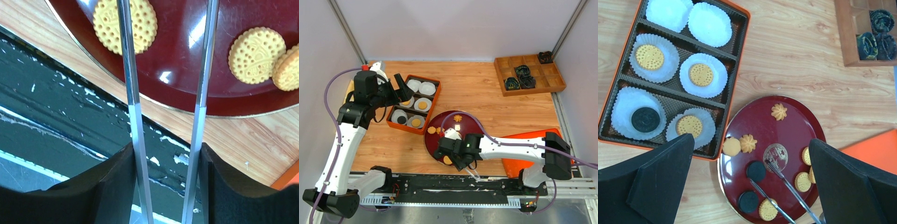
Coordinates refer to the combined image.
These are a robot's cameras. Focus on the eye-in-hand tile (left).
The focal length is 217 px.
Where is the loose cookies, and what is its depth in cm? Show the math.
Position in the image: (257, 55)
Opposite edges: (233, 41), (274, 65)
Size in the image = √((274 − 233)² + (65 − 41)²) = 48 px
Actual size ≈ 4.2 cm
Depth = focal length × actual size ÷ size in the image = 217 × 4.2 ÷ 48 = 19.0 cm
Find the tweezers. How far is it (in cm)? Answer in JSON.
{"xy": [129, 75], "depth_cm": 11.4}
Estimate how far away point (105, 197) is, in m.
0.081
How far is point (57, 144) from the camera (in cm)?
23.2
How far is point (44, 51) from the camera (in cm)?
18.4
